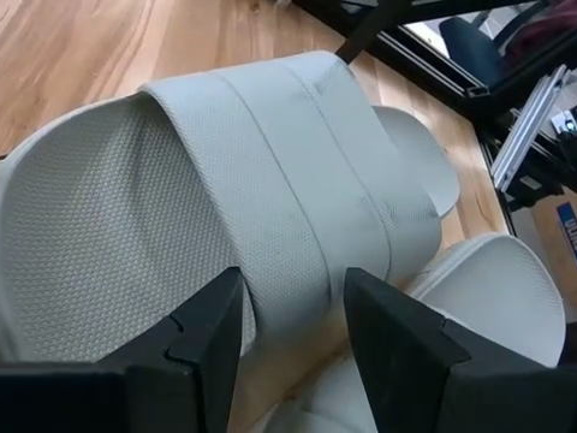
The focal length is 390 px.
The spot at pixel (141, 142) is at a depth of 123 mm.
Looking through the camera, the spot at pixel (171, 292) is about 117 mm away.
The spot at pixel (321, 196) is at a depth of 126 mm.
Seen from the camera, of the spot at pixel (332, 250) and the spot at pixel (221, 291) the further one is the spot at pixel (332, 250).
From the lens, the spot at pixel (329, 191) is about 128 mm away.
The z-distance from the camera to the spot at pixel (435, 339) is 66 mm.
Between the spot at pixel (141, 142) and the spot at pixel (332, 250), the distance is 70 mm.
